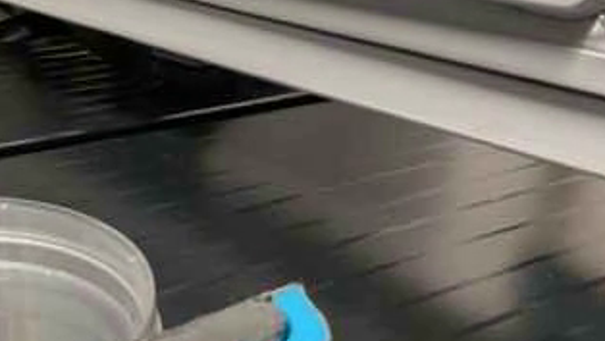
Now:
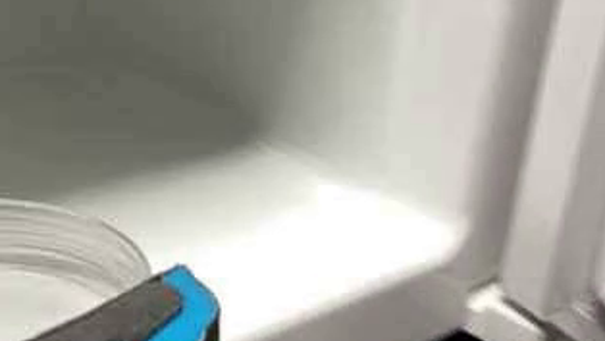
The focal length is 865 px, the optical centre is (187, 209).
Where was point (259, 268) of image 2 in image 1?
out of view
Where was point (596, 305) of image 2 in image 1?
out of view
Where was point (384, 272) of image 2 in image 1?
out of view
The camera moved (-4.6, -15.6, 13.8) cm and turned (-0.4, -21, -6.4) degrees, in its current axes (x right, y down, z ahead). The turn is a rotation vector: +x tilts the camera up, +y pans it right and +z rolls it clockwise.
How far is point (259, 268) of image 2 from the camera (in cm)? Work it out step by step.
Match in image 1: out of view, so can't triangulate
Depth ~ 26.4 cm
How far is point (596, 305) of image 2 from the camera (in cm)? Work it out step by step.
Match in image 1: out of view, so can't triangulate
Depth ~ 24.1 cm
